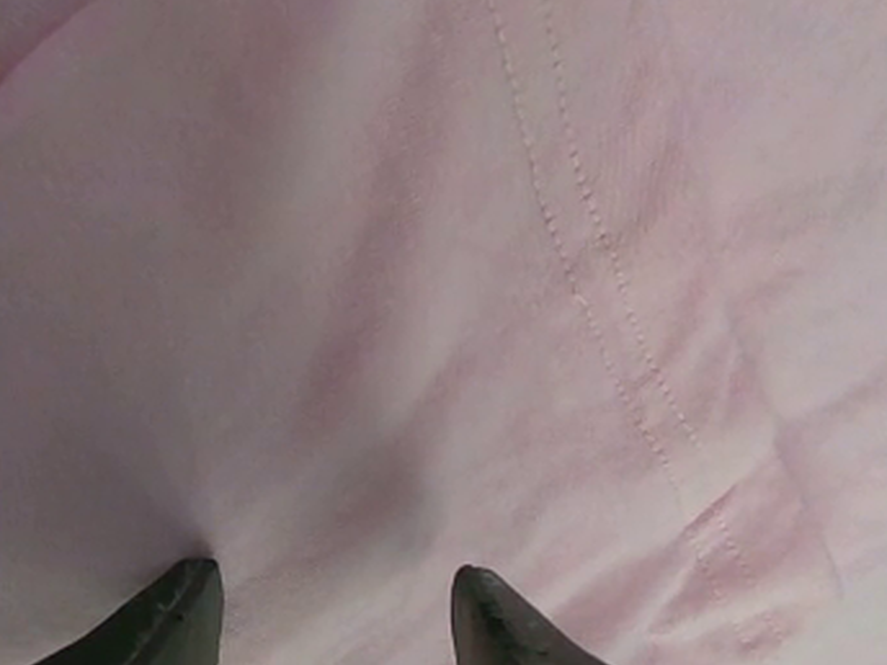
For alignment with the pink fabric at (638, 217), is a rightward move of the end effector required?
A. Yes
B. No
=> A
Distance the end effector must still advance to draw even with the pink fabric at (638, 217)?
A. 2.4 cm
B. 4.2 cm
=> B
